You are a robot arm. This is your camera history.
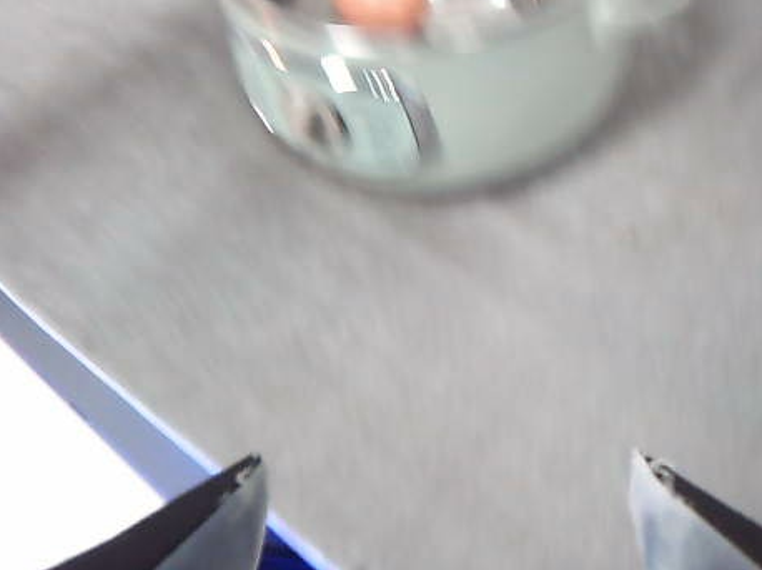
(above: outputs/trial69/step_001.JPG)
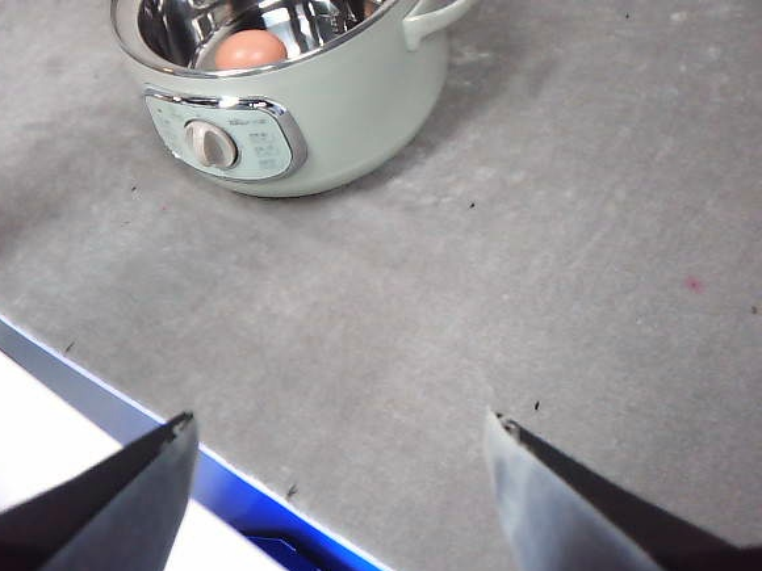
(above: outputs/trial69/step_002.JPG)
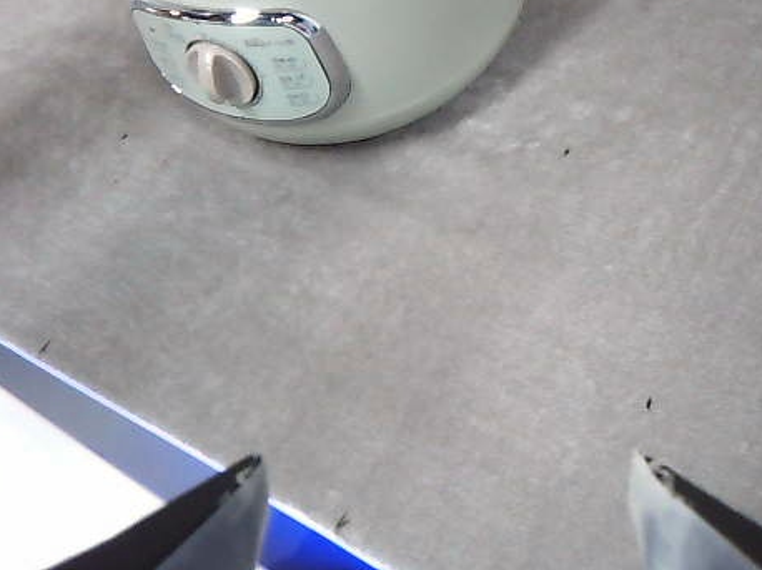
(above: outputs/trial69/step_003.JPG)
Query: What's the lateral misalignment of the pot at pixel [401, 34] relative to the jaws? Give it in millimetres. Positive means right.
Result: -32
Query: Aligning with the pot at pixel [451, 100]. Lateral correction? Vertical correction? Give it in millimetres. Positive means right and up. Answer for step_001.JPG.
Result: [-6, 44]
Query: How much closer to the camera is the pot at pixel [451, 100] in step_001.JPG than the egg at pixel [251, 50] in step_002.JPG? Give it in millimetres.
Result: 82
